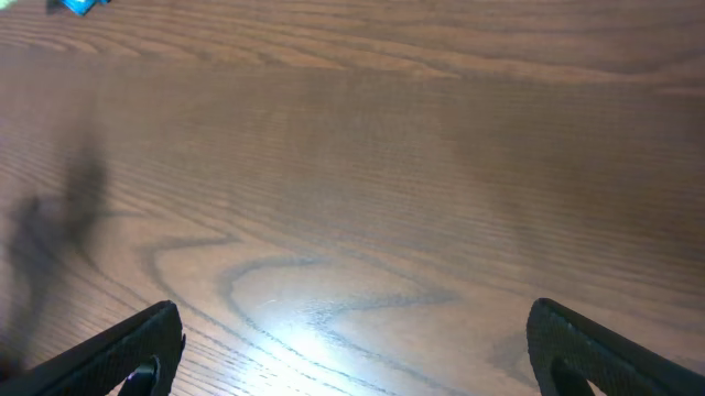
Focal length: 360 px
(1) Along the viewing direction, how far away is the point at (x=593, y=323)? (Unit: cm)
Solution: 7.7cm.
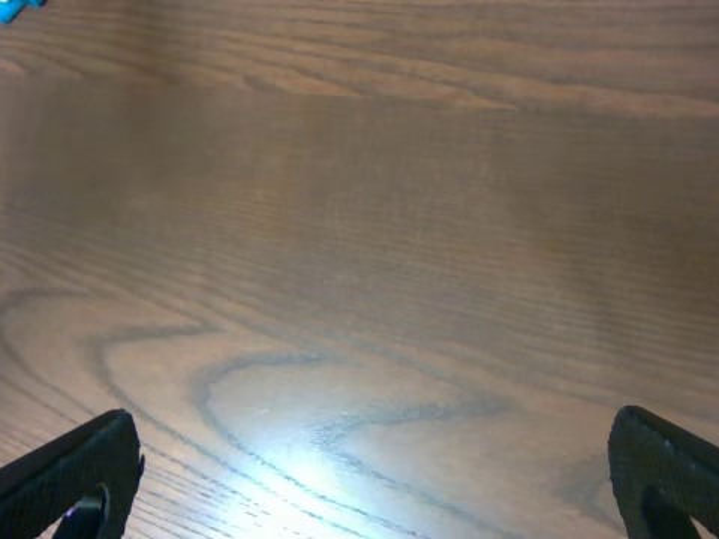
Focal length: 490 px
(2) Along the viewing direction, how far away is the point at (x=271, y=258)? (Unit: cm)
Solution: 33.5cm.
